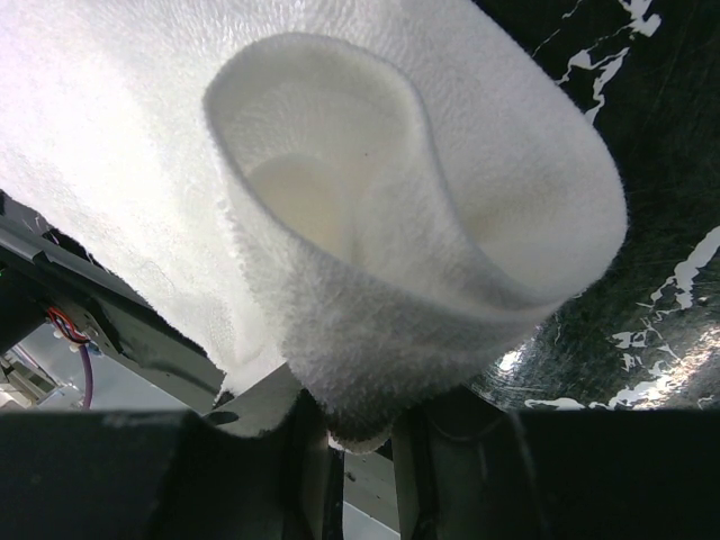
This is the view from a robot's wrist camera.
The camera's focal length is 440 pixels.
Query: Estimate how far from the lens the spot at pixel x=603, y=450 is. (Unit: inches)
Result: 1.3 in
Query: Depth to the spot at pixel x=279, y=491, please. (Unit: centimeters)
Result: 6.6 cm
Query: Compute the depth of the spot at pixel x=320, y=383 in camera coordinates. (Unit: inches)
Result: 3.5 in
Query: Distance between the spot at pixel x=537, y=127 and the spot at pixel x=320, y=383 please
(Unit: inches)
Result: 2.6 in
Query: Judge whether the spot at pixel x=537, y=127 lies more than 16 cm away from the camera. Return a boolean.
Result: False
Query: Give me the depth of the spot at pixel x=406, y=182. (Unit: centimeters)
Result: 9.4 cm
